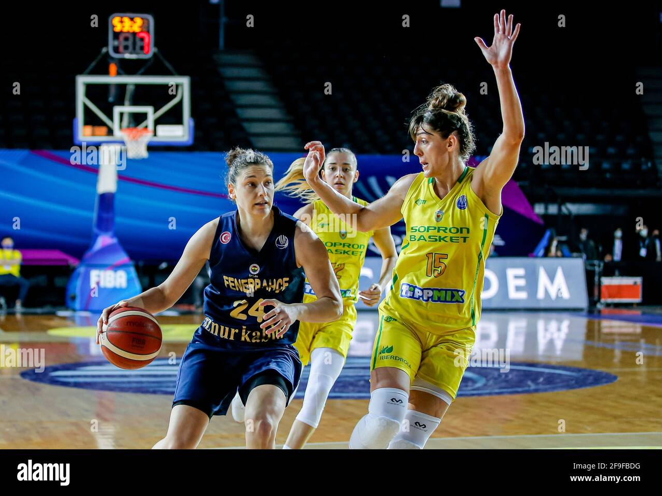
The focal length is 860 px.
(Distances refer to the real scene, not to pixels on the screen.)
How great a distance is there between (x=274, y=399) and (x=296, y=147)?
52.9ft

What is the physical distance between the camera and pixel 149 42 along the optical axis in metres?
13.8

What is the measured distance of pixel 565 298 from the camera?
16465mm

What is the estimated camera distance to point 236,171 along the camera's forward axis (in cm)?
402

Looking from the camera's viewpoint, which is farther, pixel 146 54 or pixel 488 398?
pixel 146 54

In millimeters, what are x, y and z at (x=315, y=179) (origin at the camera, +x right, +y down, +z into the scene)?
(-73, -334, 4191)

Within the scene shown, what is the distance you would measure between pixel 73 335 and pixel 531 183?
11496 millimetres

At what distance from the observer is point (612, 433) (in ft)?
19.7

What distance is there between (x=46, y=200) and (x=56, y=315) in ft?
7.82

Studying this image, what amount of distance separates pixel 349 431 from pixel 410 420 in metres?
2.14

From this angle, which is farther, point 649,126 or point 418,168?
point 649,126

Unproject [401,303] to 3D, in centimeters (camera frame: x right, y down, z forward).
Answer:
(34, 27, 413)

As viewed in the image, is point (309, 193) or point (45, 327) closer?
point (309, 193)

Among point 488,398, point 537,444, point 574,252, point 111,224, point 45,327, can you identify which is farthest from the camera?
point 574,252

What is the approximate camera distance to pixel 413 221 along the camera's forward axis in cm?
418

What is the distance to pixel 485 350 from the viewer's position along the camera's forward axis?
10.5 metres

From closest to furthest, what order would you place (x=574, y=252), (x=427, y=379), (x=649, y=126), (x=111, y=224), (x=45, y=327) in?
(x=427, y=379)
(x=45, y=327)
(x=111, y=224)
(x=574, y=252)
(x=649, y=126)

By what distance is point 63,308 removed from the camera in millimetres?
16455

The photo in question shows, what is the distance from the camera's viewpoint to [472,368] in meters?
9.67

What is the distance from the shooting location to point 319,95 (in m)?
20.6

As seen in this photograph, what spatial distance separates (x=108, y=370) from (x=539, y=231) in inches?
451

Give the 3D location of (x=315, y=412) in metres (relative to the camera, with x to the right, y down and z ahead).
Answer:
(-0.08, 0.91, 4.77)

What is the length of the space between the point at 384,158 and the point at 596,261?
490cm
